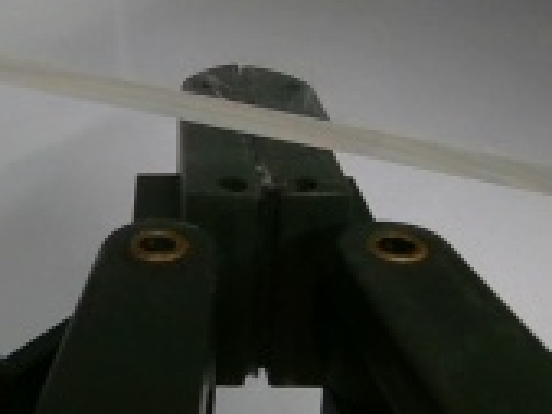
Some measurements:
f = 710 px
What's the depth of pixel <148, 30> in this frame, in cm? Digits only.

14.9

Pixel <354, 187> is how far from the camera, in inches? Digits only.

3.6

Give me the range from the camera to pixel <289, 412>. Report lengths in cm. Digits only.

13.0

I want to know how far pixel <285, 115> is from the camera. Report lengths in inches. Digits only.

3.9

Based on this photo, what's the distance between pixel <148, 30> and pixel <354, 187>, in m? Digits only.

0.078

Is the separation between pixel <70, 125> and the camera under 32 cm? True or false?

True.

